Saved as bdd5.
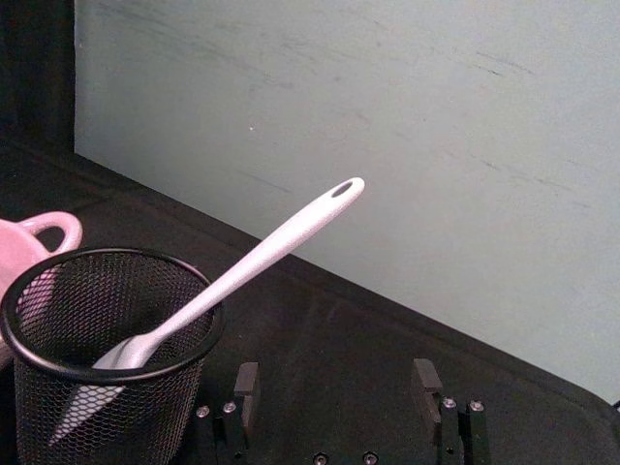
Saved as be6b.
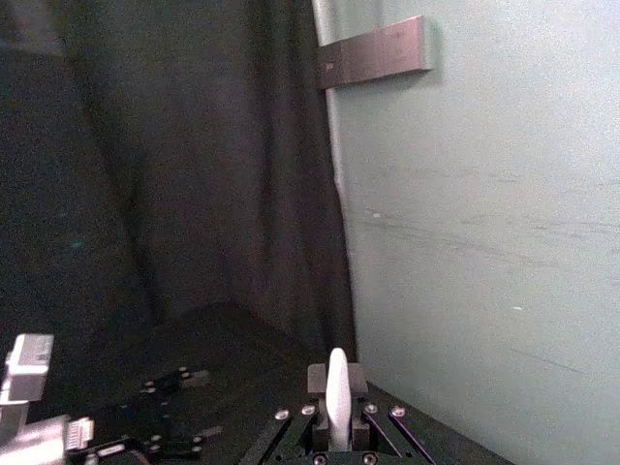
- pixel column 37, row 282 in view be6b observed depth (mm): 713
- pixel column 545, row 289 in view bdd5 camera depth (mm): 683
